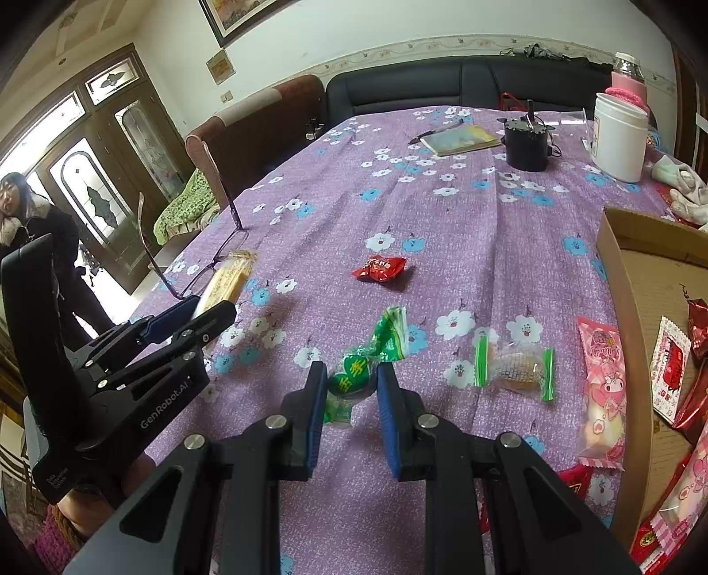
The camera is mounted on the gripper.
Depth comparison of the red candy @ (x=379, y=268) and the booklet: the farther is the booklet.
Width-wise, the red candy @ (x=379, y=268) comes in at 2.2 centimetres.
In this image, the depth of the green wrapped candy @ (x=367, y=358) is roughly 11.4 centimetres.
